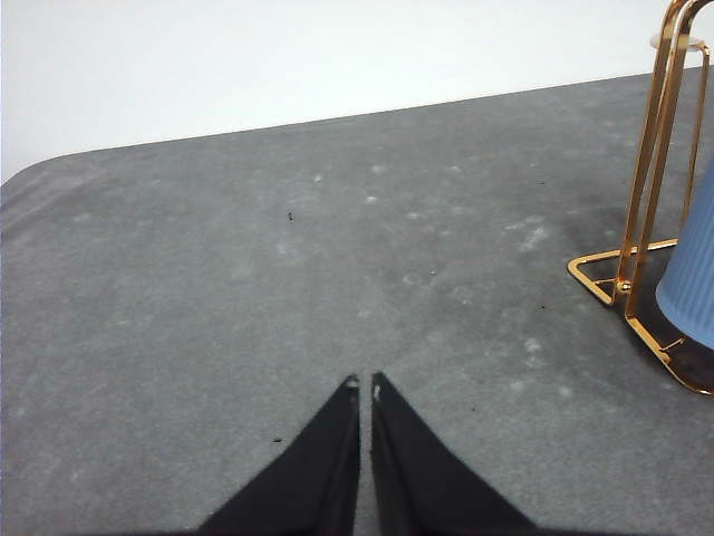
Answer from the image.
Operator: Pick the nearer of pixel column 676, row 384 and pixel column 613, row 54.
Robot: pixel column 676, row 384
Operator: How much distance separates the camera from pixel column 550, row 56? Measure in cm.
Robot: 67.8 cm
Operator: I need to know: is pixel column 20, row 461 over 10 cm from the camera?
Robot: yes
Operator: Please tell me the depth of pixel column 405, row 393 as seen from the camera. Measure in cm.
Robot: 27.8 cm
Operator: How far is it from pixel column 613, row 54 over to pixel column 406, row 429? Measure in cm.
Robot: 74.8 cm
